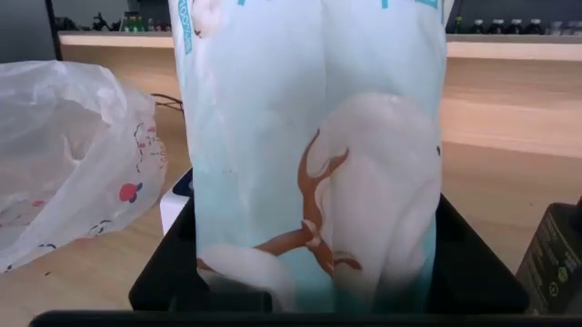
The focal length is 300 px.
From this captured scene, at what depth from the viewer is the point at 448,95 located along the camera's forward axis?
1.548 ft

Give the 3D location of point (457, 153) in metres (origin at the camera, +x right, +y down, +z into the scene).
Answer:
(0.284, -0.015, 0.499)

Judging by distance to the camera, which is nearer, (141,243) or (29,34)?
(141,243)

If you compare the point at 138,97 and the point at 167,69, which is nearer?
the point at 138,97

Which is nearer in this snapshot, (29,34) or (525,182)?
(525,182)

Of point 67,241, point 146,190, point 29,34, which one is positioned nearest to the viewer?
point 67,241

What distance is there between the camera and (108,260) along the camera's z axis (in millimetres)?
302

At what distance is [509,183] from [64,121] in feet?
2.211

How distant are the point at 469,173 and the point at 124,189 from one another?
47.3 centimetres

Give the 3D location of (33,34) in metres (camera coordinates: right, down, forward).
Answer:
(-0.543, -0.272, 0.630)

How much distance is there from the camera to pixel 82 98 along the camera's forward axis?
438 millimetres

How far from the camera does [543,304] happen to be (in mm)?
184

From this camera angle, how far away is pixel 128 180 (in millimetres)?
336

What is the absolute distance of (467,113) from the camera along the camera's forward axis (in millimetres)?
473

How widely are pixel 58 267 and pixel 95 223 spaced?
0.172 feet

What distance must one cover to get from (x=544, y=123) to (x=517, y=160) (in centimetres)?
6.5

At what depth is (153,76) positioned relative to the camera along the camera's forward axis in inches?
27.96

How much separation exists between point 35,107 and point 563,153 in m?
0.781

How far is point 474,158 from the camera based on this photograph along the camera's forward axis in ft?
1.596

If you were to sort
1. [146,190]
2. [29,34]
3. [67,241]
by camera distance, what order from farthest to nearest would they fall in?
[29,34] → [146,190] → [67,241]

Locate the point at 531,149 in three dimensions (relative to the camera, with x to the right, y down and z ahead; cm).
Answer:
(37.8, -2.1, 46.1)

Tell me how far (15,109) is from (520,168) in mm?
742

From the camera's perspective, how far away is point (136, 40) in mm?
552
